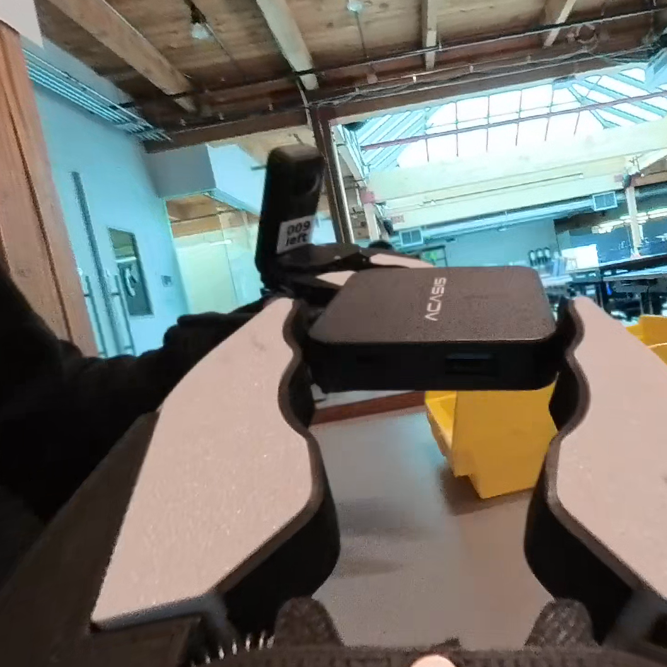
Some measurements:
Determine the distance from the spot at pixel (48, 410) to the spot at pixel (432, 522). (Unit: inches) Round it.
Answer: 13 inches
Quick one: the spot at pixel (342, 36) nearer the lens than the spot at pixel (48, 410)? Answer yes or no.
Answer: No
Which is closer: the spot at pixel (214, 21), the spot at pixel (464, 485)?
Answer: The spot at pixel (464, 485)
Figure out the depth difference between the spot at pixel (32, 73) and the closer spot at pixel (432, 522)
(Unit: inches) Round it.
Answer: 144 inches
